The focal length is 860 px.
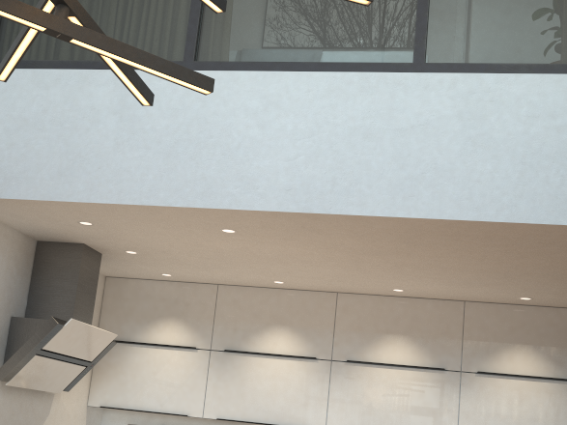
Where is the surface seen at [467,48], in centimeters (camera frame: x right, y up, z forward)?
(86, 77, 407)

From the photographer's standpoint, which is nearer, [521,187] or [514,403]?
[521,187]

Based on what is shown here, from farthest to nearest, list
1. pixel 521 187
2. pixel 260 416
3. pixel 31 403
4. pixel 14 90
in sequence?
1. pixel 260 416
2. pixel 31 403
3. pixel 14 90
4. pixel 521 187

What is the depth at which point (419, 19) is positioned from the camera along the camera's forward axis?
412 cm

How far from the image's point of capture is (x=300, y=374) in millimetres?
5833

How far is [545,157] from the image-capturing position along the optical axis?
3815mm

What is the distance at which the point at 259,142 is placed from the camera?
408cm

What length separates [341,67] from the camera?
163 inches

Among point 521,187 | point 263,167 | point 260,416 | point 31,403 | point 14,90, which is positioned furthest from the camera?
point 260,416

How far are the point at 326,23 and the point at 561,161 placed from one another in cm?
130

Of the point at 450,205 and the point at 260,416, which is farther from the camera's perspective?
the point at 260,416

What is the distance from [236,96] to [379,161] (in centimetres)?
78

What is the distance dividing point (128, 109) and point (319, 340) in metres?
2.36

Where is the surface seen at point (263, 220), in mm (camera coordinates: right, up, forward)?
(-99, -41, 4171)

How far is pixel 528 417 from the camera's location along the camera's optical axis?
5.50 meters

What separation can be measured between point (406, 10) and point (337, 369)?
2.61 m

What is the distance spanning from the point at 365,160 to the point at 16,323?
2328mm

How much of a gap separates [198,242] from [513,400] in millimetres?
2339

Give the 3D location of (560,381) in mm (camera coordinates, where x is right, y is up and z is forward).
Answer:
(1781, -1084, 5521)

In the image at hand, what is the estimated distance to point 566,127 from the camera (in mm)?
3836

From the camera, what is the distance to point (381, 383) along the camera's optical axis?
5.72m

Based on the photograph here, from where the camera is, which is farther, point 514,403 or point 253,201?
point 514,403

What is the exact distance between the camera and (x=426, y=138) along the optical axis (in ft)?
12.9
